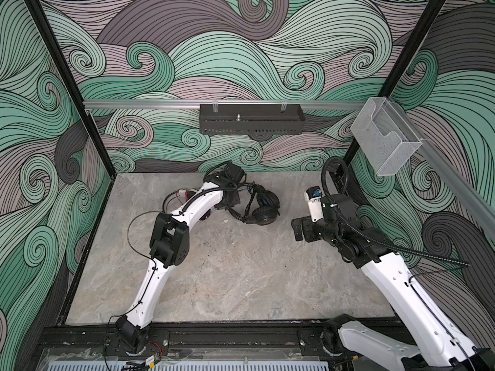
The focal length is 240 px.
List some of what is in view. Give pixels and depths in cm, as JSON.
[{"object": "white slotted cable duct", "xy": [53, 369], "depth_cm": 70.6}, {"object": "black base mounting rail", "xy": [228, 344], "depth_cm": 76.1}]
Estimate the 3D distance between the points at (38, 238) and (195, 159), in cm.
72.4
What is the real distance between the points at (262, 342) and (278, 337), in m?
0.055
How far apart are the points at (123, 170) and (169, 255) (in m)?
0.817
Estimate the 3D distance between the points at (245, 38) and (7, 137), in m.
0.787
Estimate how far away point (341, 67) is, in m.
0.891
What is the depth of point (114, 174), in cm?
125.3
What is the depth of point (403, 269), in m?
0.452
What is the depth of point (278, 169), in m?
1.283
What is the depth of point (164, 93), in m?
0.962
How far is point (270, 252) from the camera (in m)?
0.959
